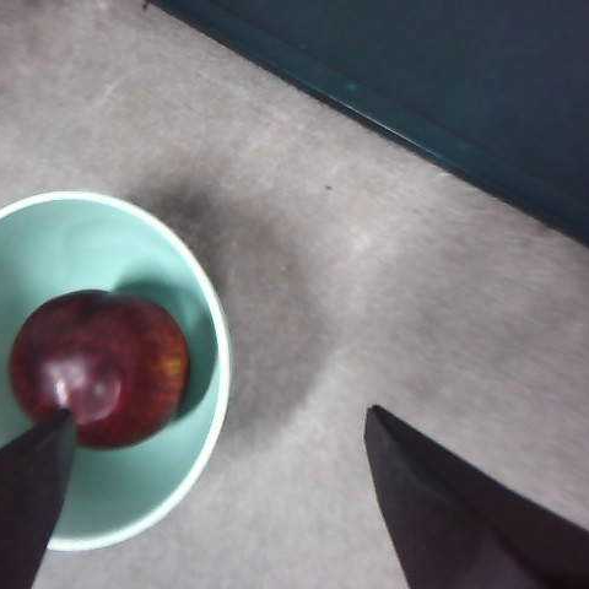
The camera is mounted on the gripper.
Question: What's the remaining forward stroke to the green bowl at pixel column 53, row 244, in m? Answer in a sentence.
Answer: Measured along the approach axis, the fingertips are short of the green bowl at pixel column 53, row 244 by 0.113 m.

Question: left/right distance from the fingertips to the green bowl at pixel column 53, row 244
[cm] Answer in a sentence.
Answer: I need to move sideways to line up with the green bowl at pixel column 53, row 244, and the move is 6.8 cm to the left.

